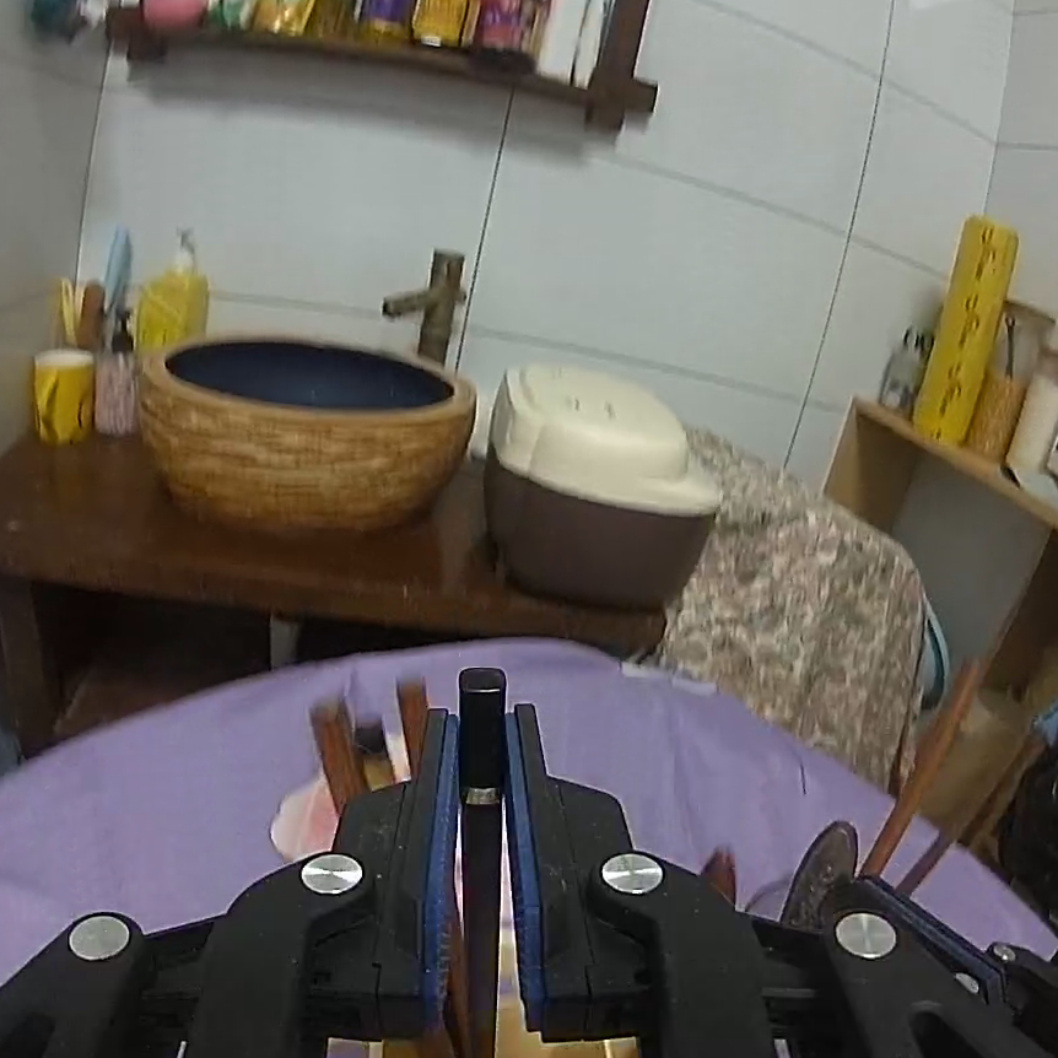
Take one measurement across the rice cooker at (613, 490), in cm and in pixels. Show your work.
Actual size ≈ 23.0 cm
Edge pixels: (485, 471), (718, 506)
Size in pixels = √((718 − 485)² + (506 − 471)²) = 236 px
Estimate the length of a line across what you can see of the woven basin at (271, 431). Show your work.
Actual size ≈ 33.8 cm
Edge pixels: (142, 420), (463, 452)
Size in pixels = √((463 − 142)² + (452 − 420)²) = 323 px
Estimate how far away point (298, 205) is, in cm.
97.0
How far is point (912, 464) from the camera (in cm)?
125.0
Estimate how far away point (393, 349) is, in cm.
107.5
